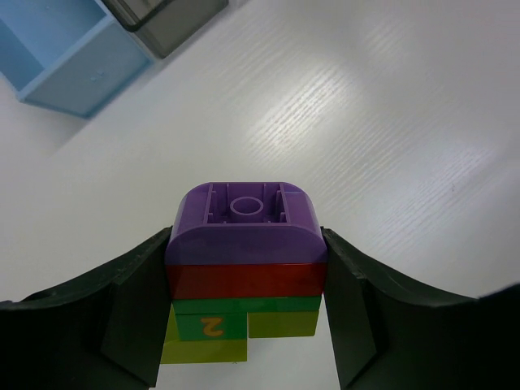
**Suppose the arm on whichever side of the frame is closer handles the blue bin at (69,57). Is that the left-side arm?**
Yes.

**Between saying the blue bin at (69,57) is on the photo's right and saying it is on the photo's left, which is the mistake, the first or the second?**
The first.

